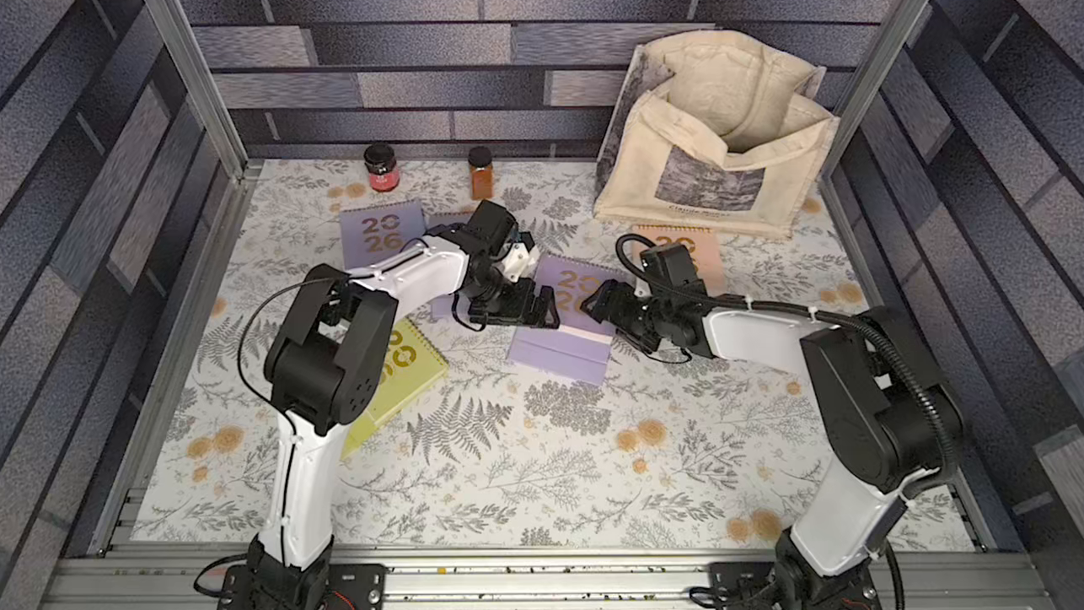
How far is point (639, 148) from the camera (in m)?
1.027
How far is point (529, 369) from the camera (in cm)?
95.9
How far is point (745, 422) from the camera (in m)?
0.901
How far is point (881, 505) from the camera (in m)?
0.547
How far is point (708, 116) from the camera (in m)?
1.148
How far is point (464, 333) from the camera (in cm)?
99.4
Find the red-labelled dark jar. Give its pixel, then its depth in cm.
(382, 168), 113.0 cm
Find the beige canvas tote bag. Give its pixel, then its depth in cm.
(729, 131), 112.2 cm
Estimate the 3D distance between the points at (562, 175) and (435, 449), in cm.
58.2
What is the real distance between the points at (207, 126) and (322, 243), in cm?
32.9
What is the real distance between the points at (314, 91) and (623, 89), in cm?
56.7
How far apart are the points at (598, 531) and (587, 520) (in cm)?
1.9
